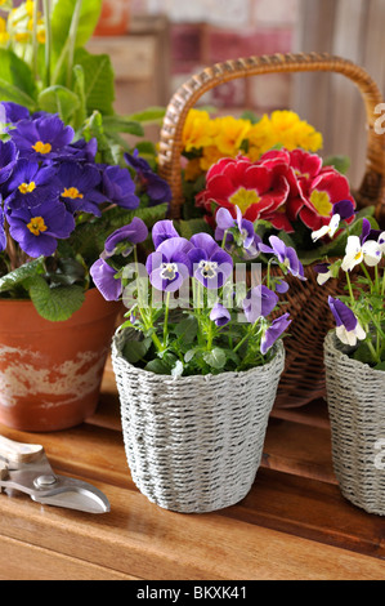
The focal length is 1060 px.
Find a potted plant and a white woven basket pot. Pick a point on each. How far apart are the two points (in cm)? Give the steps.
Potted plant: pixel (195, 359), depth ≈ 75.4 cm
White woven basket pot: pixel (195, 431), depth ≈ 74.8 cm
Difference in the image plane ≈ 5.0 cm
Depth difference = 75.4 − 74.8 = 0.6 cm
Total distance = √(difference in the image plane² + depth difference²) = √(5.0² + 0.6²) = 5.0 cm
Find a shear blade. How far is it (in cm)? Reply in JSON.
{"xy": [76, 500], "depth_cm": 78.5}
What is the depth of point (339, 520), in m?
0.780
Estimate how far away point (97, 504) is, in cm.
78.2
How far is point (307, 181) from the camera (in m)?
0.877
